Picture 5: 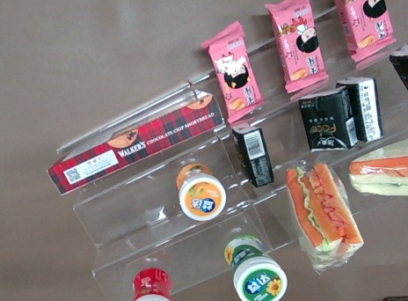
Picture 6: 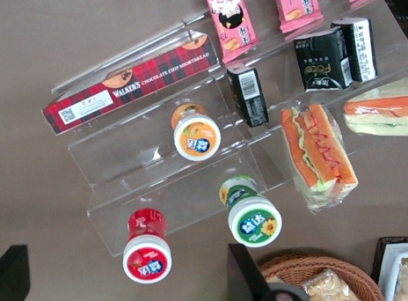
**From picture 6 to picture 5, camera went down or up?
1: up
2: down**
1: up

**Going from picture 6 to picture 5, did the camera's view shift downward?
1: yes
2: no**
2: no

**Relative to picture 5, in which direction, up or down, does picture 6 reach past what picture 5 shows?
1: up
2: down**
2: down

